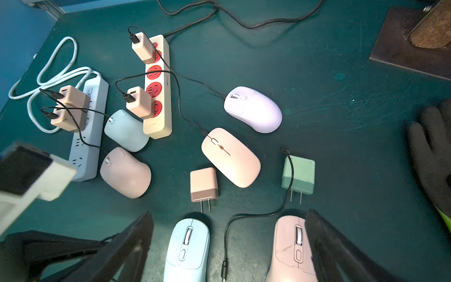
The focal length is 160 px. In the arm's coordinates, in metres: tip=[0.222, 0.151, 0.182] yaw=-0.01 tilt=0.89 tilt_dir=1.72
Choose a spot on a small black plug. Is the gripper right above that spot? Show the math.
Small black plug: pixel (134, 37)
Going straight down, the gripper lands at: (247, 215)
Error right in the image ~ -0.213 m
Error up in the image ~ 0.311 m
Image right, in the arm's axes = (cos(yaw), sin(yaw)) = (cos(-0.01), sin(-0.01)) = (1.000, -0.010)
Image up, in the arm's axes = (-sin(yaw), cos(yaw)) = (0.010, 1.000)
Move = error right * image right + error up * image up = -0.213 * (1.000, -0.010) + 0.311 * (0.010, 1.000) = (-0.210, 0.313) m
Goal = tip + move = (0.222, 0.151) + (-0.210, 0.313) = (0.012, 0.464) m
Distance to move = sqrt((-0.210)**2 + 0.313**2) = 0.377 m
Lined up (within 0.02 m)? 0.377 >= 0.02, so no
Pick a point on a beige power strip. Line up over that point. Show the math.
Beige power strip: pixel (157, 127)
Going straight down, the gripper lands at: (247, 215)
Error right in the image ~ -0.165 m
Error up in the image ~ 0.144 m
Image right, in the arm's axes = (cos(yaw), sin(yaw)) = (cos(-0.01), sin(-0.01)) = (1.000, -0.010)
Image up, in the arm's axes = (-sin(yaw), cos(yaw)) = (0.010, 1.000)
Move = error right * image right + error up * image up = -0.165 * (1.000, -0.010) + 0.144 * (0.010, 1.000) = (-0.164, 0.146) m
Goal = tip + move = (0.222, 0.151) + (-0.164, 0.146) = (0.058, 0.297) m
Distance to move = sqrt((-0.164)**2 + 0.146**2) = 0.220 m
Lined up already (within 0.02 m)? 0.220 >= 0.02, so no
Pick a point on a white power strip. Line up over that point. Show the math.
White power strip: pixel (83, 156)
Going straight down, the gripper lands at: (247, 215)
Error right in the image ~ -0.326 m
Error up in the image ~ 0.099 m
Image right, in the arm's axes = (cos(yaw), sin(yaw)) = (cos(-0.01), sin(-0.01)) = (1.000, -0.010)
Image up, in the arm's axes = (-sin(yaw), cos(yaw)) = (0.010, 1.000)
Move = error right * image right + error up * image up = -0.326 * (1.000, -0.010) + 0.099 * (0.010, 1.000) = (-0.325, 0.102) m
Goal = tip + move = (0.222, 0.151) + (-0.325, 0.102) = (-0.103, 0.253) m
Distance to move = sqrt((-0.325)**2 + 0.102**2) = 0.341 m
Lined up already (within 0.02 m)? 0.341 >= 0.02, so no
